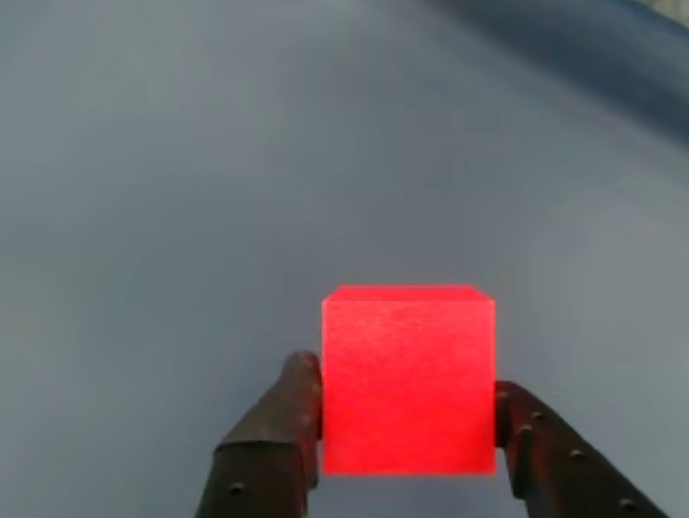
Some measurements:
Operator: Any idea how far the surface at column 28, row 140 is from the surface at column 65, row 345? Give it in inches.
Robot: 3.1 inches
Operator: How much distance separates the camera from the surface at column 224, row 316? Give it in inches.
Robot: 7.9 inches
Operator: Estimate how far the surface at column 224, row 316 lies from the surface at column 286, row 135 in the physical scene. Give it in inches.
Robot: 2.7 inches
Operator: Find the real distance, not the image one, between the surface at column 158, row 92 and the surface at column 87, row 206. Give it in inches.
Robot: 1.9 inches
